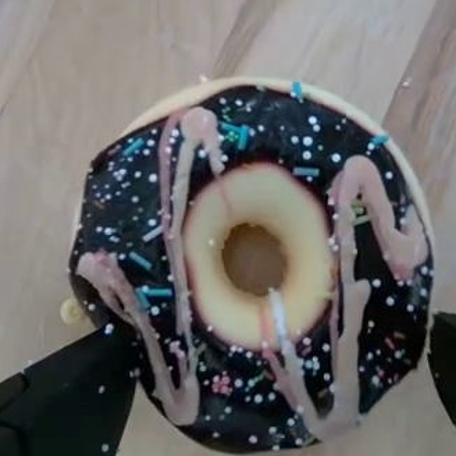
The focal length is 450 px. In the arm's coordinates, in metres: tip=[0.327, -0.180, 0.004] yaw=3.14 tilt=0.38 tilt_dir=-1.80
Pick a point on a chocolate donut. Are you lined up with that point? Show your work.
Chocolate donut: at (253, 264)
Spot straight below the gripper: (280, 326)
Error right in the image ≈ -0.007 m
Error up in the image ≈ 0.016 m
Image right, in the arm's axes = (cos(yaw), sin(yaw)) = (cos(3.14), sin(3.14)) = (-1.000, 0.002)
Image up, in the arm's axes = (-sin(yaw), cos(yaw)) = (-0.002, -1.000)
Move = error right × image right + error up × image up = -0.007 × (-1.000, 0.002) + 0.016 × (-0.002, -1.000) = (0.007, -0.016) m
Goal = tip + move = (0.327, -0.180) + (0.007, -0.016) = (0.334, -0.196) m
Distance to move = √(0.007² + (-0.016)²) = 0.017 m
Lined up (within 0.02 m)? 0.017 < 0.02, so yes
